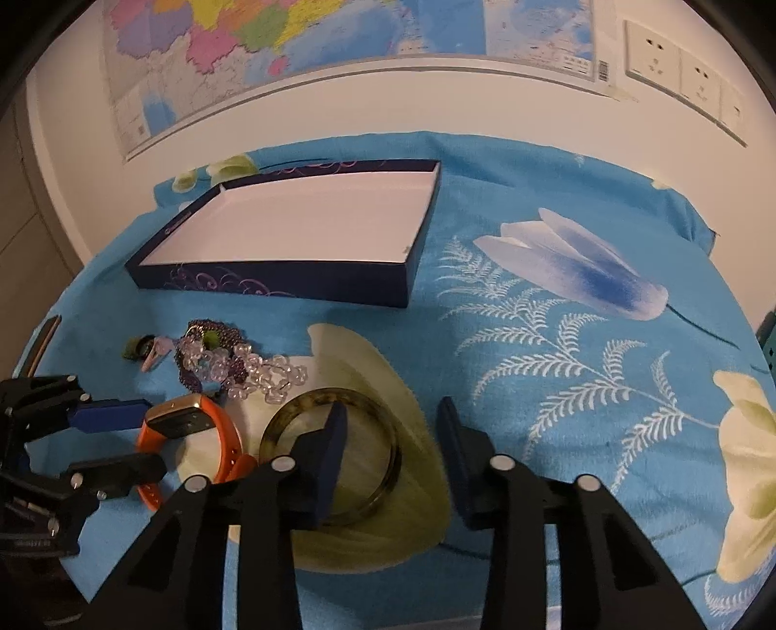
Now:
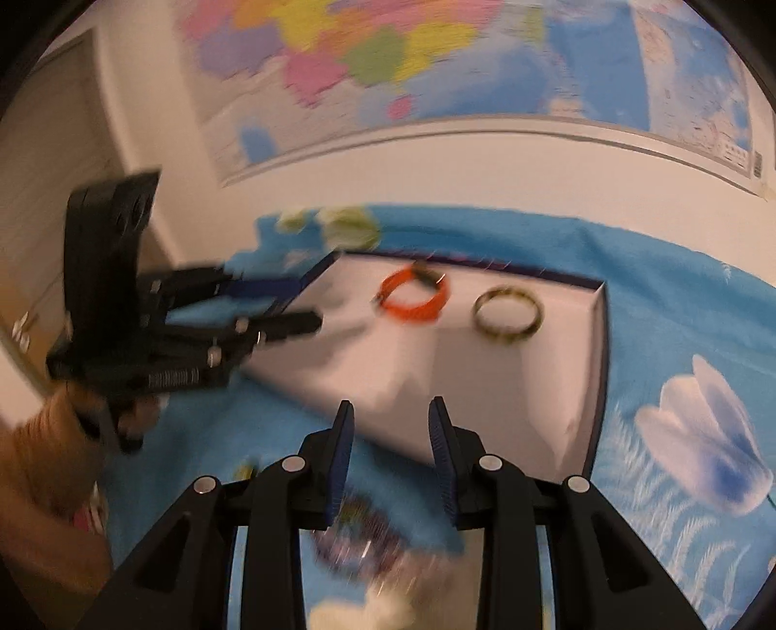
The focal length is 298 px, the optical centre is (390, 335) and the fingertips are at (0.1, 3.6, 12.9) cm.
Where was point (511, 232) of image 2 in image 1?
[365, 149]
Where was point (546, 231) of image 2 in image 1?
[395, 143]
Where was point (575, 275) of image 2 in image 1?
[412, 160]
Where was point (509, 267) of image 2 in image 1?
[355, 166]
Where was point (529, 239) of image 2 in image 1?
[381, 152]
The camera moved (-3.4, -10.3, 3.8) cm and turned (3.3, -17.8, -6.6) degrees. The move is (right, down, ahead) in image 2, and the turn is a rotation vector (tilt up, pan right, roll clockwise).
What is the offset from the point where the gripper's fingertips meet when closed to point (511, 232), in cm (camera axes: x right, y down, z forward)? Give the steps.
In image 1: (365, 149)
Lens distortion: too large to triangulate
Depth by eye ≈ 29.4 cm
Right of the camera ≈ 13.3 cm
Down from the camera ≈ -11.3 cm
Offset = (right, down, depth) - fingertips = (13.3, -11.3, 29.4) - (0.1, 3.6, 12.9) = (13.2, -14.9, 16.5) cm
Is that point where the fingertips would close? no
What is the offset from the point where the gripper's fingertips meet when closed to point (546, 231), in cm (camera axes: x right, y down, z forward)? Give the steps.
In image 1: (395, 143)
Lens distortion: too large to triangulate
Depth by eye ≈ 27.3 cm
Right of the camera ≈ 16.7 cm
Down from the camera ≈ -11.1 cm
Offset = (right, down, depth) - fingertips = (16.7, -11.1, 27.3) - (0.1, 3.6, 12.9) = (16.6, -14.7, 14.4) cm
Is that point where the fingertips would close? no
